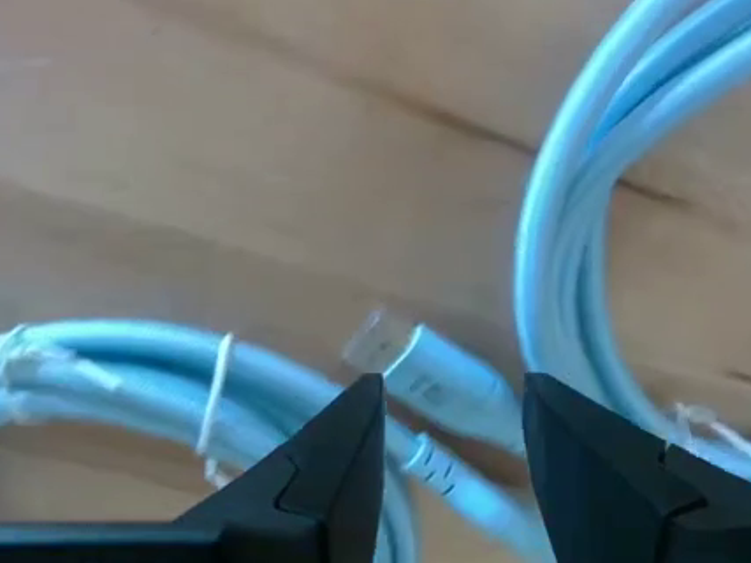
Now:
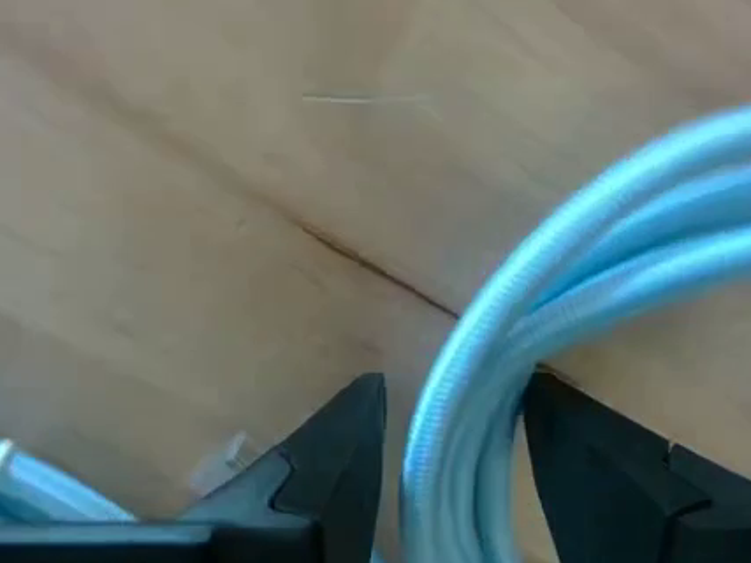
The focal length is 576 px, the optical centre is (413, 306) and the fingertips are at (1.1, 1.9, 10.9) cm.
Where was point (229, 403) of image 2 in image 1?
[381, 274]
